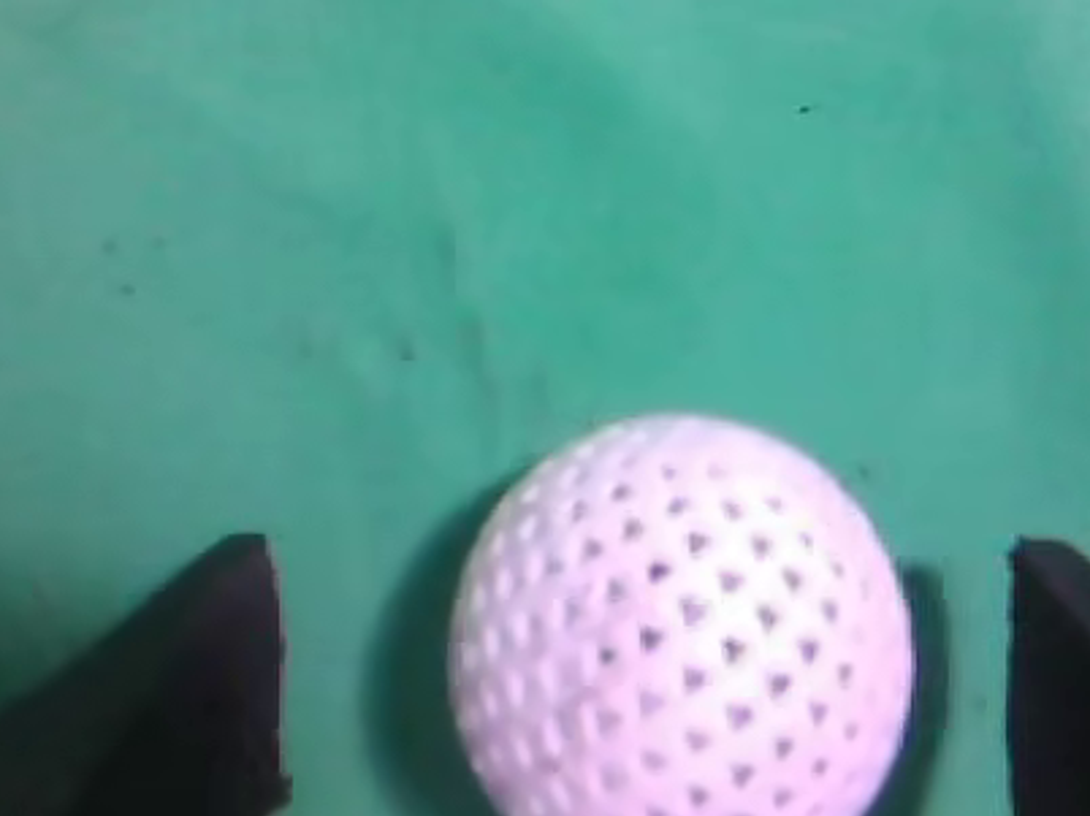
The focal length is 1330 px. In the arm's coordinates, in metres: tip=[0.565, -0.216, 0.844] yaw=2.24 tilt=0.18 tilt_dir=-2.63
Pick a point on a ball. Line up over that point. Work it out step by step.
Ball: pixel (684, 657)
Going straight down, the gripper lands at: (633, 525)
Gap right in the picture ~ 0.003 m
Gap up in the picture ~ -0.002 m
Picture right, in the arm's axes = (cos(yaw), sin(yaw)) = (cos(2.24), sin(2.24)) = (-0.620, 0.784)
Picture up, in the arm's axes = (-sin(yaw), cos(yaw)) = (-0.784, -0.620)
Move = gap right * picture right + gap up * picture up = 0.003 * (-0.620, 0.784) + (-0.002) * (-0.784, -0.620) = (0.000, 0.004) m
New position = tip + move = (0.565, -0.216) + (0.000, 0.004) = (0.565, -0.212) m
Distance to move = sqrt(0.000**2 + 0.004**2) = 0.004 m
Lined up before the move (within 0.02 m)? 0.004 < 0.02, so yes
